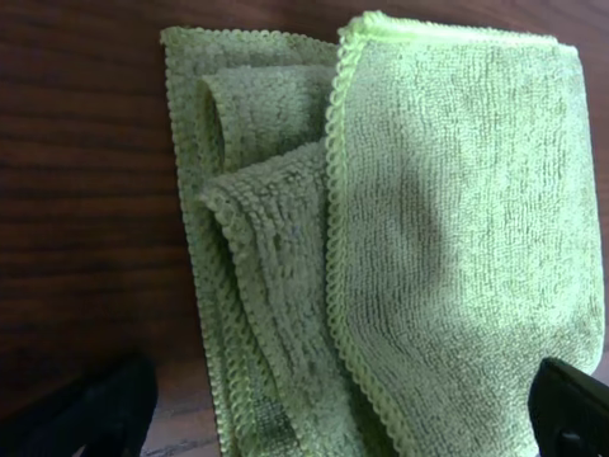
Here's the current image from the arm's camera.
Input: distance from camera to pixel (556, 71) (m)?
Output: around 0.146 metres
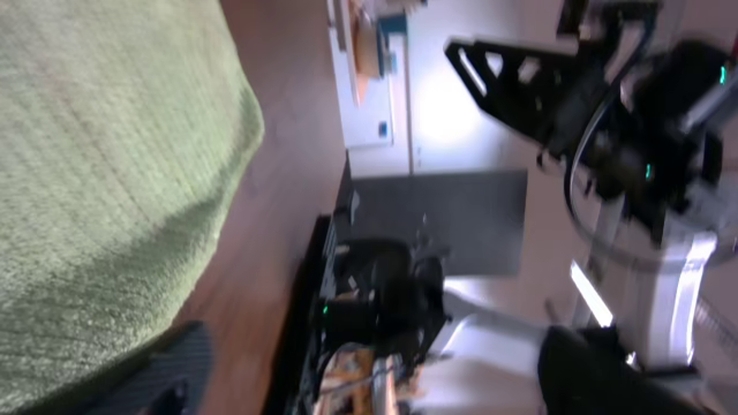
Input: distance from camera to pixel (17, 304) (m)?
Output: around 0.129 metres
